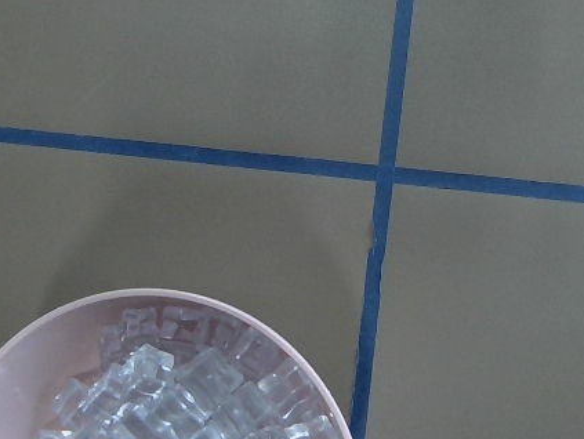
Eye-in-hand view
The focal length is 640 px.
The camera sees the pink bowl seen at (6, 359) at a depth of 0.310 m.
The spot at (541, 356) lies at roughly 0.378 m from the camera.
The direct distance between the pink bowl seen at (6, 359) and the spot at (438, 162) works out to 0.257 m.
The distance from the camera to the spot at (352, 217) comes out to 0.387 m.
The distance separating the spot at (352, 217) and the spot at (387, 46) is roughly 0.106 m.
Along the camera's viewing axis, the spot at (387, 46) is 0.385 m out.
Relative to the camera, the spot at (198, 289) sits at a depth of 0.395 m.
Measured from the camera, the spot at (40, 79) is 0.404 m away.
